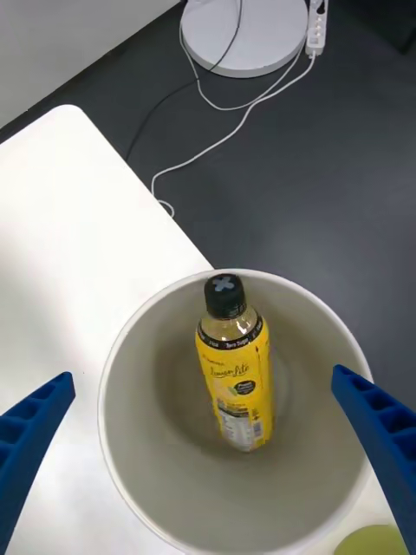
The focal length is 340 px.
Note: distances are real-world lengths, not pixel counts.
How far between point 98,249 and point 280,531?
1.442 feet

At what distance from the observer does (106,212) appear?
0.56 metres

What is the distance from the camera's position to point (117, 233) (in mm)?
548

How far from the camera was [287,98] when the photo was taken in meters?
1.47

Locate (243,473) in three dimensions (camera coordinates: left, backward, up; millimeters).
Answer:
(-38, -338, -193)

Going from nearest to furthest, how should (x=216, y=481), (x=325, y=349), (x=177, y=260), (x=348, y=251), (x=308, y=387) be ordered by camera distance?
(x=325, y=349)
(x=216, y=481)
(x=308, y=387)
(x=177, y=260)
(x=348, y=251)

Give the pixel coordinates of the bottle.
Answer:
[234,373]

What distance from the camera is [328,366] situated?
30.1cm

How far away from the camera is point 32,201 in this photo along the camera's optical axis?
0.57 meters

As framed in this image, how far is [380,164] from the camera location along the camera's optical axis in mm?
1362

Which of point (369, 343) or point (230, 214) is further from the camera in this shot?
point (230, 214)

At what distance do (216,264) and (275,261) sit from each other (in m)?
0.22

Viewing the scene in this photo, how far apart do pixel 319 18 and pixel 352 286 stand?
1.23 meters

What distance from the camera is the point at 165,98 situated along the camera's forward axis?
152.1cm

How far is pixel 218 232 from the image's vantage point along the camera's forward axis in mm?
1337

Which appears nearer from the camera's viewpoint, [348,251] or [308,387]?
[308,387]

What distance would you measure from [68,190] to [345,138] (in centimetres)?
124.2

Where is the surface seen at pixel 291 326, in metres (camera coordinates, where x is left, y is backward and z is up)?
(-0.085, -0.334, -0.045)
